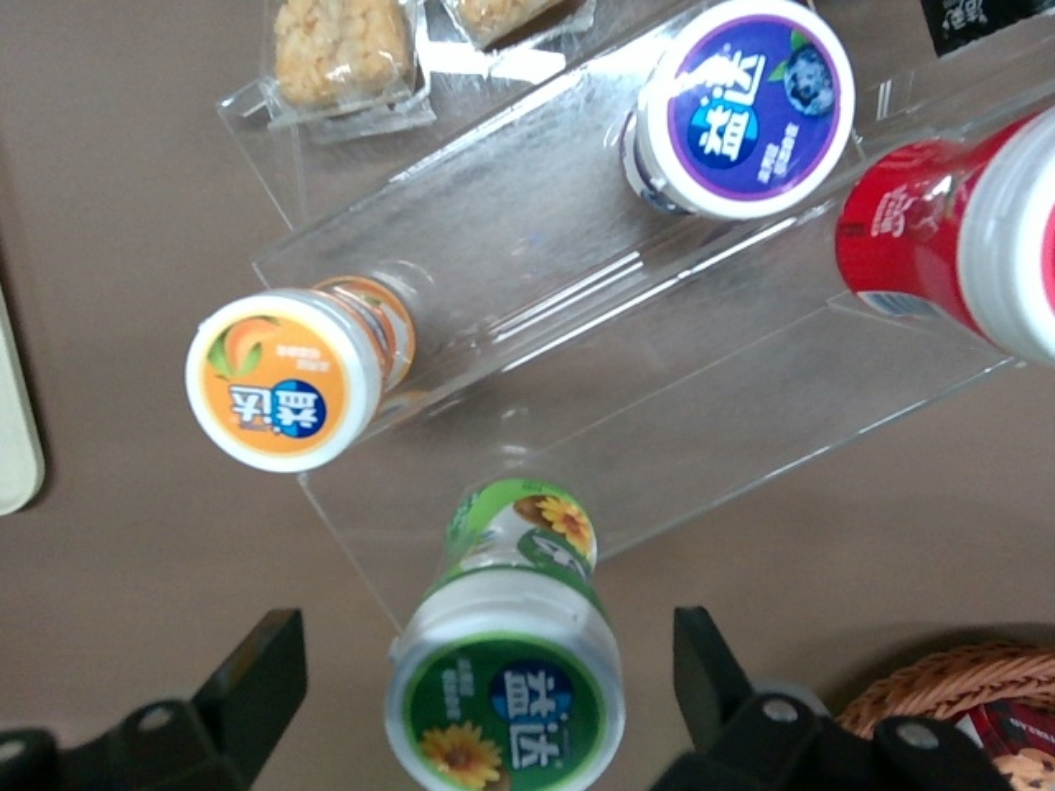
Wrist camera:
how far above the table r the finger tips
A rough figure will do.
21cm.
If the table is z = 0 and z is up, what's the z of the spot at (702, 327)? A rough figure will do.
2cm.
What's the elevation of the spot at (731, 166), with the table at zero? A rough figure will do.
17cm.
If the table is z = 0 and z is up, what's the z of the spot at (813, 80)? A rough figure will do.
17cm.
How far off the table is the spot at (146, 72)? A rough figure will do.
0cm.
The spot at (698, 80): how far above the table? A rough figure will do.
17cm.
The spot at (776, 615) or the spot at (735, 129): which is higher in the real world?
The spot at (735, 129).
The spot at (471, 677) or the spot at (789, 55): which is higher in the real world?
The spot at (471, 677).
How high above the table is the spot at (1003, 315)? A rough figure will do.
23cm.
